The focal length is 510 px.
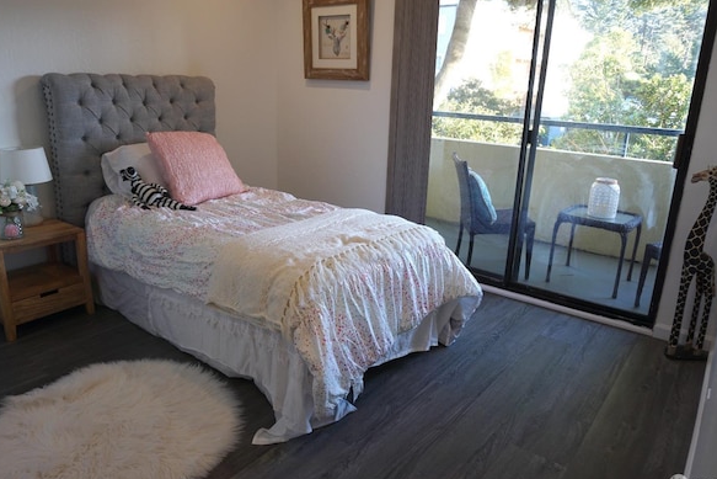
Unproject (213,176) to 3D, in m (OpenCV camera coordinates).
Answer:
(-0.91, -0.39, 3.19)

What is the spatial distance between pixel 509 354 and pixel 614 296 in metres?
0.99

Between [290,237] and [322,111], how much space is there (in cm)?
205

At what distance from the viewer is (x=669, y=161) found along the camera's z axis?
2852mm

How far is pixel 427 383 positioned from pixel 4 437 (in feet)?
5.77

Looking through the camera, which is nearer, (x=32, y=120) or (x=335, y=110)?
(x=32, y=120)

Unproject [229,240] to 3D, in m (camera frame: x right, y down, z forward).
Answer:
(-0.60, 0.01, 2.37)

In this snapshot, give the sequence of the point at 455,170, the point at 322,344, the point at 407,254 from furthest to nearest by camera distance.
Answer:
the point at 455,170
the point at 407,254
the point at 322,344

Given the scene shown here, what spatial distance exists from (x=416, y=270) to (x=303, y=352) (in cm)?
75

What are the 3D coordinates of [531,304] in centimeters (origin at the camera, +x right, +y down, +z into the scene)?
(116, 43, 340)

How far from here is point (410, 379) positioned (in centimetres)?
249

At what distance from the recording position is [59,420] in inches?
80.7

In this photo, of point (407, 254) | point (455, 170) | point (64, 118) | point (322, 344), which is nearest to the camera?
point (322, 344)

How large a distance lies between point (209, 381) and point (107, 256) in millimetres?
1047

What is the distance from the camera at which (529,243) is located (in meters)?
3.50

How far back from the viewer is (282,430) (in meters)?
2.03

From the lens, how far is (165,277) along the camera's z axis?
2.56m

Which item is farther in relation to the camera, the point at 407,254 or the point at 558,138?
the point at 558,138

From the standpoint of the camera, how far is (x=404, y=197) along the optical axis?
375 cm

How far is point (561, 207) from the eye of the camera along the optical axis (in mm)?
3329

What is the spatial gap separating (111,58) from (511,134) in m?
2.63

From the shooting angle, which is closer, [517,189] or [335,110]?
[517,189]

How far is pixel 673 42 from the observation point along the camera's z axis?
2.69 m
